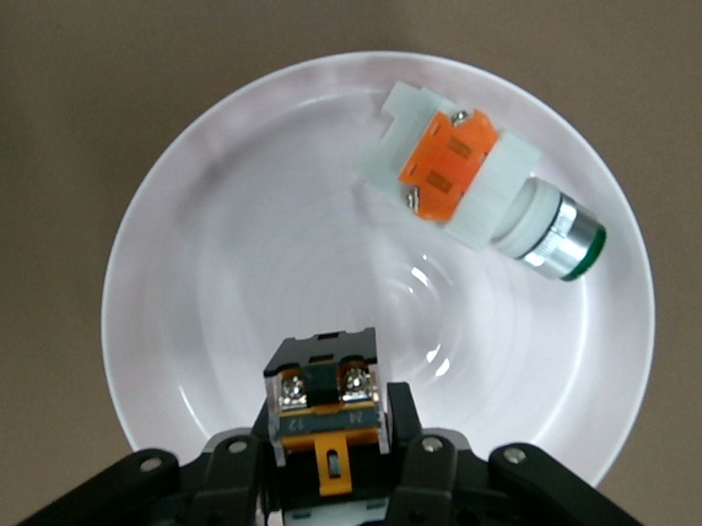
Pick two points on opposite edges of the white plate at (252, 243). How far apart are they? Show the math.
Actual span ≈ 17.6 cm
Opposite edges: (113, 248), (649, 275)
Span in pixels = √((649 − 113)² + (275 − 248)²) = 537 px
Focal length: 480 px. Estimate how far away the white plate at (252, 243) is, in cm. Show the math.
Distance from the camera = focal length × actual span / span in pixels = 480 × 17.6 / 537 = 15.7 cm
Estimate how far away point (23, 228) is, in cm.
16.7
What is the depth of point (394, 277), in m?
0.173
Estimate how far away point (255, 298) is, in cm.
17.2
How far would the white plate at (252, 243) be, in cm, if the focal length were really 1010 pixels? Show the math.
Distance from the camera = focal length × actual span / span in pixels = 1010 × 17.6 / 537 = 33.1 cm
